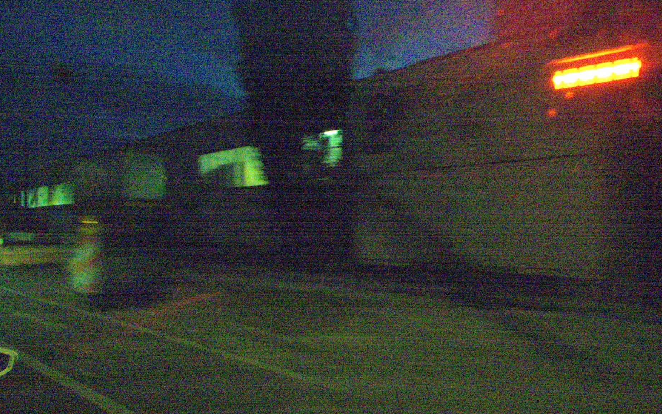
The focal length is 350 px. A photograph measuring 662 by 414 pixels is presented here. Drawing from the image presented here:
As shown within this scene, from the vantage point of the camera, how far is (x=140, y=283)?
8.57 metres

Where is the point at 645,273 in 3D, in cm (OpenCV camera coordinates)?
(926, 188, 1035)

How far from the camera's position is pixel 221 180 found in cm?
2240

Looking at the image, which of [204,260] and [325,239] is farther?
[325,239]

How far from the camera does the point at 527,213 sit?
8.17 metres

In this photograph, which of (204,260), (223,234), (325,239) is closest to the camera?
(204,260)

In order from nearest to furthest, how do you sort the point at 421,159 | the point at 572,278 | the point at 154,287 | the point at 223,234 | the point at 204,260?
the point at 572,278 → the point at 154,287 → the point at 421,159 → the point at 204,260 → the point at 223,234

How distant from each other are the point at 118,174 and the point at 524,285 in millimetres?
20925

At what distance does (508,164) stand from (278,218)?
10.6 meters

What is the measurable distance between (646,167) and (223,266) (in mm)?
12512

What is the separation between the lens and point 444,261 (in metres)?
9.20

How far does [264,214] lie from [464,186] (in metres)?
12.9

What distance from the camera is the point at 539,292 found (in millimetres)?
7439

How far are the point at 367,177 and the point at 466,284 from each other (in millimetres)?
4051

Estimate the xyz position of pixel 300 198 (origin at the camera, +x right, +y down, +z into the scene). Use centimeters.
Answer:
(-139, -36, 1578)

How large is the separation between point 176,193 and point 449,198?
20969mm

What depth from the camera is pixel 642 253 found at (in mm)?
10755

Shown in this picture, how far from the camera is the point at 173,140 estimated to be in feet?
82.6

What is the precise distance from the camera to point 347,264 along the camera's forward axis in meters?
11.8

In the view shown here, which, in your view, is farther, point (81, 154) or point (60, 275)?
point (81, 154)

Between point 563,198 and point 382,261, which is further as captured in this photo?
point 382,261

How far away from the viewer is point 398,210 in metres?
9.83

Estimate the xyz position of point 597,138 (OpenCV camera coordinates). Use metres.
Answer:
(2.50, -0.61, 3.33)
